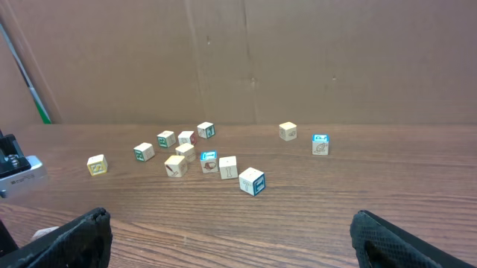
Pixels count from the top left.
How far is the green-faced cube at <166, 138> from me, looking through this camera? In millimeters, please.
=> approximately 575 mm
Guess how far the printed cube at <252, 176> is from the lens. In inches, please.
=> approximately 15.4 in
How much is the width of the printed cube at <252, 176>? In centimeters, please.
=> approximately 4.1 cm
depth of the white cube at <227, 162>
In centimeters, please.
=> approximately 43.7 cm
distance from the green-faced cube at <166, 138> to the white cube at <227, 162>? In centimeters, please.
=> approximately 20.8 cm
